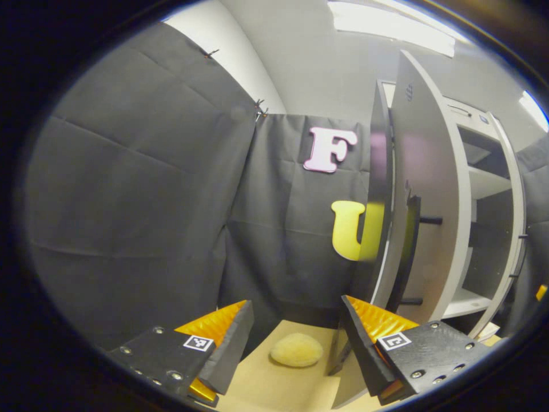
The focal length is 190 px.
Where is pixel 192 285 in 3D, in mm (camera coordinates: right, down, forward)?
(-366, 383, 670)

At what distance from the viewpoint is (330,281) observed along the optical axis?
2.461 feet

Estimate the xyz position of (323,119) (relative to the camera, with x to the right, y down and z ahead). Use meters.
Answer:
(0.310, -0.651, 1.049)

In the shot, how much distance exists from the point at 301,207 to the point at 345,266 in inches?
14.99

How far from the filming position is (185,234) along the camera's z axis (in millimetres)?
682

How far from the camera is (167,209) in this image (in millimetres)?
622

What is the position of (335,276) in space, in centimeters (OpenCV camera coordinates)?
(27.5, 36.9, 74.7)

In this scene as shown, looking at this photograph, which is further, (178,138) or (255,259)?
(255,259)

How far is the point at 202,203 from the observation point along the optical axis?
0.777 m

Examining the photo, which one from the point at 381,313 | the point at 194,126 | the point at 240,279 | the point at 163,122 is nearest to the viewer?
the point at 381,313

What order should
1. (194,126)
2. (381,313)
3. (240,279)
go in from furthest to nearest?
1. (240,279)
2. (194,126)
3. (381,313)

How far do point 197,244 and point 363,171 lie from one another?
0.885 metres

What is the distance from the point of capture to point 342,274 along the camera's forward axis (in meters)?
0.741

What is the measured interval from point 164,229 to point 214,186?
1.116 feet

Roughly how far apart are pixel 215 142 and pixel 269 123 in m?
0.466

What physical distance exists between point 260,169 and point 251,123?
0.423 metres

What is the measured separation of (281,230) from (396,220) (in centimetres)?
58.8

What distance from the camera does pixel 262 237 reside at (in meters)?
0.875

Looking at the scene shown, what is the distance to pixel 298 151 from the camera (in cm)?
99.0

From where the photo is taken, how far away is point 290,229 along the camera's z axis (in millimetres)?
856

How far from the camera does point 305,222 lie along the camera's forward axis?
846mm

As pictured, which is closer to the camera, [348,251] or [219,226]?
[348,251]

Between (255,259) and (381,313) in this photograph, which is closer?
(381,313)
